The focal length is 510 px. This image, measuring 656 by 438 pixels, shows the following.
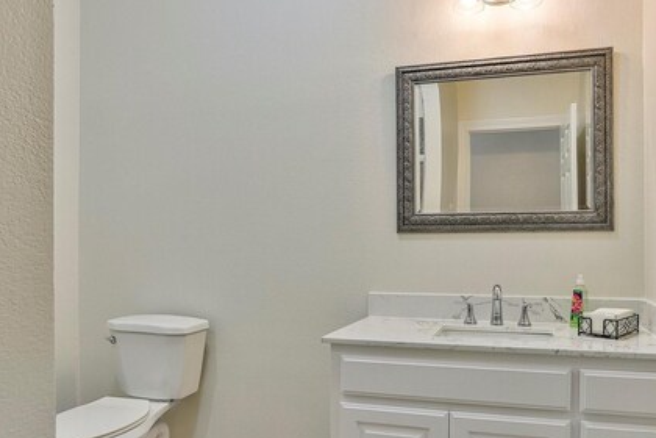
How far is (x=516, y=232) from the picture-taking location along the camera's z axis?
1.93 m

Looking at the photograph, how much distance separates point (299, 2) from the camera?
233 cm

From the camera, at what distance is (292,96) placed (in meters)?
2.31

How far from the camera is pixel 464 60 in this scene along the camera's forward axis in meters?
2.04

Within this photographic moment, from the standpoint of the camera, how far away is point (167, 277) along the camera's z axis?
2491 mm

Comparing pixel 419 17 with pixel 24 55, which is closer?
pixel 24 55

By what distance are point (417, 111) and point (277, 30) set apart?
757mm

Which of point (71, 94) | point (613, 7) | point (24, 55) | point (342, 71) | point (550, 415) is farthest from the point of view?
point (71, 94)

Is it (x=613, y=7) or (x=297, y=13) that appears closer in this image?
(x=613, y=7)

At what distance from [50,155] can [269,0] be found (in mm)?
2009

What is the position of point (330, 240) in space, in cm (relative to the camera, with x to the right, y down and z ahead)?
(2, 10, 220)

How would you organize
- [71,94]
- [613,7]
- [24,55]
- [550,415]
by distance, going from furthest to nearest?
[71,94] → [613,7] → [550,415] → [24,55]

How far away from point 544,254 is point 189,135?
1.68m

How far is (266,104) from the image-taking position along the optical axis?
235 cm

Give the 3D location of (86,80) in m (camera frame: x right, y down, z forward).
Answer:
(-1.17, -0.67, 2.71)

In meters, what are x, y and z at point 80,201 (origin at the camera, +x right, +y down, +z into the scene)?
(-1.21, -0.08, 2.69)

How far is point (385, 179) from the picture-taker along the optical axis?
214cm

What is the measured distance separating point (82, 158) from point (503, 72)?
2.05 metres

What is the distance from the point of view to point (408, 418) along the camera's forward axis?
154 centimetres

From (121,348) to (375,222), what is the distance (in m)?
1.26

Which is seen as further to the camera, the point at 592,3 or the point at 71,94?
the point at 71,94

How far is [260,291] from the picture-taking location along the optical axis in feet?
7.59

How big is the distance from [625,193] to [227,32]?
1850 mm
